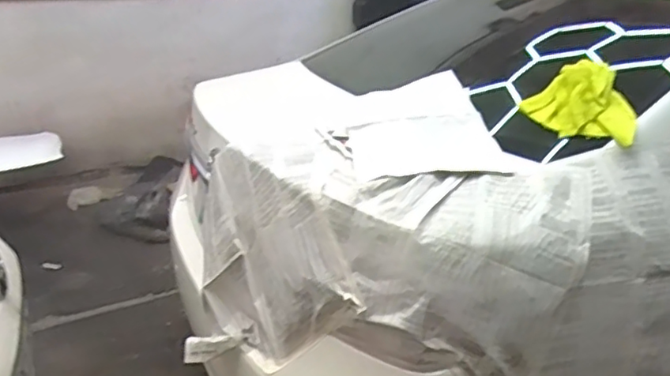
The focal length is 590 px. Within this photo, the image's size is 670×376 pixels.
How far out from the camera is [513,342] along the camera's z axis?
1.01 meters

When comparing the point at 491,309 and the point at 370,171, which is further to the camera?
the point at 370,171

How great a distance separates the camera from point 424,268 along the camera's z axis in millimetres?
982

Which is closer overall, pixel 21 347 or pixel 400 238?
pixel 400 238

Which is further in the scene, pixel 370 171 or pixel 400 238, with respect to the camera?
pixel 370 171

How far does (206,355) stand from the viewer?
1315 mm

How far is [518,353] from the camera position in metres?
1.01

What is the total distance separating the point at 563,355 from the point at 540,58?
166.1 centimetres

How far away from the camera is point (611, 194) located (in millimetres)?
1085

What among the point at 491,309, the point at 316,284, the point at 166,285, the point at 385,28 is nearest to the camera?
the point at 491,309

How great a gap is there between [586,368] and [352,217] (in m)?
0.51

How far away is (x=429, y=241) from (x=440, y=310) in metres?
0.11

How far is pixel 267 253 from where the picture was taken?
122.8cm

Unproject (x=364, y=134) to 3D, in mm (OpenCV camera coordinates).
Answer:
(65, -117, 1291)

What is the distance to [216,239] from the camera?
1390 millimetres

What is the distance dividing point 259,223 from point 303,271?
185mm

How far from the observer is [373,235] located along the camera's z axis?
102.8cm

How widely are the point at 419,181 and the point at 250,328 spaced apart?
20.98 inches

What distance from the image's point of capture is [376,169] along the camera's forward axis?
1.20 m

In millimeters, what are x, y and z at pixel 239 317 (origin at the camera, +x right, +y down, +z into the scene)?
(-223, 302, 1366)

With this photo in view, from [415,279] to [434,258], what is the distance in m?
0.05

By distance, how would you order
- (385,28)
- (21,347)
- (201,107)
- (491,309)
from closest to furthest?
(491,309)
(21,347)
(201,107)
(385,28)

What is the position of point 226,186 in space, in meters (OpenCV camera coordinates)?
(-0.254, -0.005, 1.371)
